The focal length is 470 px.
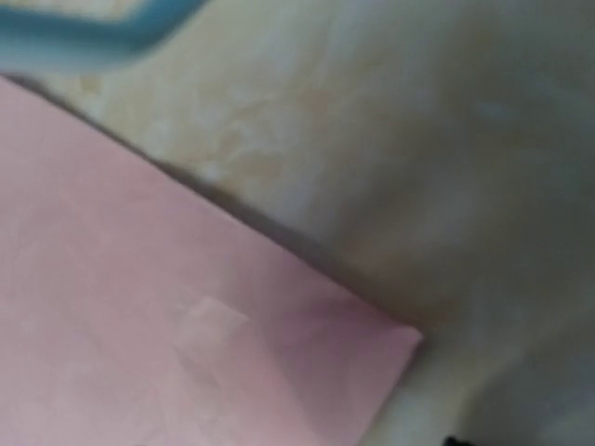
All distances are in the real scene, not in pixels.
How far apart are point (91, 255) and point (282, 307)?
0.076 metres

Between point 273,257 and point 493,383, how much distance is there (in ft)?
0.202

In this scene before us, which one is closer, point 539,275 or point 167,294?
point 539,275

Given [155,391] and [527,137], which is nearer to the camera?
[527,137]

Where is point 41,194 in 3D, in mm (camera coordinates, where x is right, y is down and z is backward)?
(-97, -11, -171)

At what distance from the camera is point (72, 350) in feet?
0.539

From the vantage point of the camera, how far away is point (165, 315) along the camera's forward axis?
0.141 m

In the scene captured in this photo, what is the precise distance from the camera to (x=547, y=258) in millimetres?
92

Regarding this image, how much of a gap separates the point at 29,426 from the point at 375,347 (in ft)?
0.537

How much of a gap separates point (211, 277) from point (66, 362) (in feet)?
0.267

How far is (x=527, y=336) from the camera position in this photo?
94mm

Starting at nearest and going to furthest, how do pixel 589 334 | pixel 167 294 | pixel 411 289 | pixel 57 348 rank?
pixel 589 334, pixel 411 289, pixel 167 294, pixel 57 348

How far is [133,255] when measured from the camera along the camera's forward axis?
147 millimetres

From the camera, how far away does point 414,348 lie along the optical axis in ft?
0.348

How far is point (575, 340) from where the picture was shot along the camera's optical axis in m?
0.089

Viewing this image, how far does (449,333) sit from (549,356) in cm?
2.3

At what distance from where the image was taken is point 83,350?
161 millimetres

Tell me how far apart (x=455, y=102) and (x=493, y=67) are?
1.1cm

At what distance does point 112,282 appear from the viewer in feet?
0.500

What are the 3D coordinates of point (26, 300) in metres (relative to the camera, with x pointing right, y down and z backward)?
(-0.110, 0.032, -0.178)

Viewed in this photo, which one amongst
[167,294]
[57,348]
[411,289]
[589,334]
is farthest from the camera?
[57,348]

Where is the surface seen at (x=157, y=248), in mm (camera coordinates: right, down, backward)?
(-41, 8, -142)
